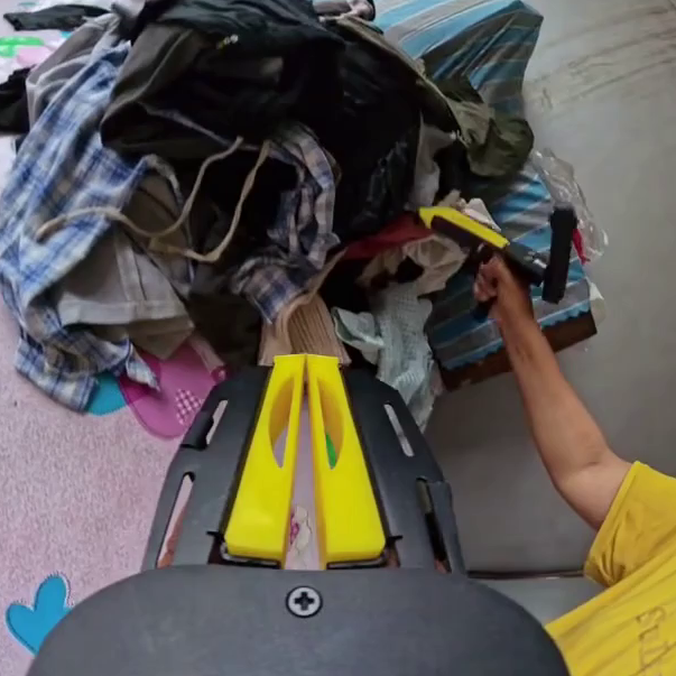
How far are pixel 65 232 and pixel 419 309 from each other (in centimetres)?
85.5

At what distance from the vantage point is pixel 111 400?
1.111 ft

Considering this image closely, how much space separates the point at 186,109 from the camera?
302 millimetres

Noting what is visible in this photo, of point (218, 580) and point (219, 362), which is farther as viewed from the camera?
point (219, 362)

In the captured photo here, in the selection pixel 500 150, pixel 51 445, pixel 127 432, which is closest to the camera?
pixel 51 445

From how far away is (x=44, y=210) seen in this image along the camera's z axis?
288 millimetres

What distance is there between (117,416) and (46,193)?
0.330 meters

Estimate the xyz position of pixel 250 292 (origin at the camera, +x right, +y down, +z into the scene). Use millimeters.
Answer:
(-141, -77, 499)

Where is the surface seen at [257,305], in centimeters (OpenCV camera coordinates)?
(-13.4, -5.6, 51.4)

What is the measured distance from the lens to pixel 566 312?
41.54 inches

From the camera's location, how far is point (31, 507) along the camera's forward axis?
0.666ft

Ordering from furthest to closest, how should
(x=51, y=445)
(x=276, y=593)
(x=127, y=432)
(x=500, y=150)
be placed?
(x=500, y=150)
(x=127, y=432)
(x=51, y=445)
(x=276, y=593)

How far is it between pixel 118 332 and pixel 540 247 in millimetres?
1288

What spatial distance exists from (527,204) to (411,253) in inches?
21.37

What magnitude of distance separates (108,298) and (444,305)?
1.139 m

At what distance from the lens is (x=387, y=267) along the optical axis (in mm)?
926

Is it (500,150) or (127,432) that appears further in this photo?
(500,150)

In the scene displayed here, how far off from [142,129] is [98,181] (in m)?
0.095

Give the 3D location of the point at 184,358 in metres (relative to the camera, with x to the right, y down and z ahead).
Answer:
(-0.240, 0.029, 0.456)

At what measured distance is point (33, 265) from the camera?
0.267 meters

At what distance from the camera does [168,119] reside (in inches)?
11.91

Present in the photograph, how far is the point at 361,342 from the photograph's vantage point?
665 mm

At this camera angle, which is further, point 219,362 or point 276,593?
point 219,362
